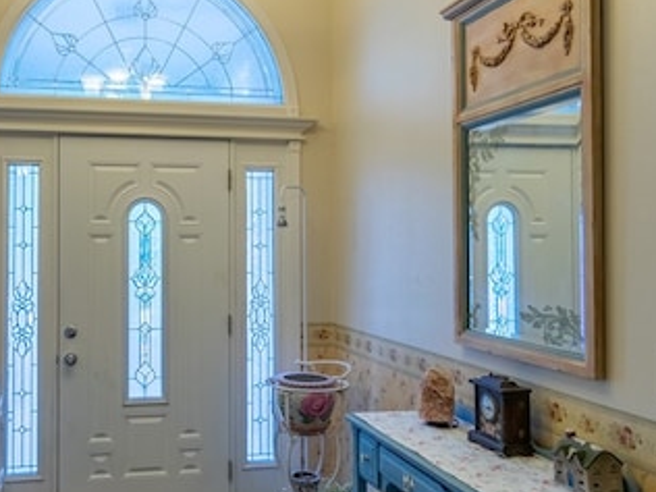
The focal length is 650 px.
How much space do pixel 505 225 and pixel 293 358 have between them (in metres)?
1.69

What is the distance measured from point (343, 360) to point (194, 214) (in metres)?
1.15

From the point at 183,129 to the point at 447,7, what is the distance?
151 cm

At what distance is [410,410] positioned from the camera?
9.42ft

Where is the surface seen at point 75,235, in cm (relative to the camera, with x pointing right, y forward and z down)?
(-134, 327, -6)

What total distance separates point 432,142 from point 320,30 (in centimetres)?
140

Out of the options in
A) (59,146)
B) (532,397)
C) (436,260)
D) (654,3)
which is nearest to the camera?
(654,3)

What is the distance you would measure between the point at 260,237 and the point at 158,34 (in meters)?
1.26

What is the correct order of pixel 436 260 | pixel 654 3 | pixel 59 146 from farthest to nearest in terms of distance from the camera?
pixel 59 146 → pixel 436 260 → pixel 654 3

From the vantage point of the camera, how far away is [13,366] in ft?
10.3

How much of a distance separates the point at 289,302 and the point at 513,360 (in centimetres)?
164

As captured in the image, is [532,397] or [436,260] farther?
[436,260]

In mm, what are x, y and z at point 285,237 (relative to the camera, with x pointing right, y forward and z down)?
(-256, 3697, -44)

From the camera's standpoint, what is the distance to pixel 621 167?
1.89 metres

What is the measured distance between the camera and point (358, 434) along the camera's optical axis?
2474mm

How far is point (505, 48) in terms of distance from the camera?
231cm

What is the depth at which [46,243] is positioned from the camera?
127 inches

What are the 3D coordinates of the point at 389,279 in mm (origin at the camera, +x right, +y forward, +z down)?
(263, 3146, 158)

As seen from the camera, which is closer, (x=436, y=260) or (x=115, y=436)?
(x=436, y=260)

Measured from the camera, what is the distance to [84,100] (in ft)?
10.9

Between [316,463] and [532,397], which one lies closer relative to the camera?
[532,397]

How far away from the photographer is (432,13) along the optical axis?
281cm

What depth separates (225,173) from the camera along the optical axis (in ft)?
11.7
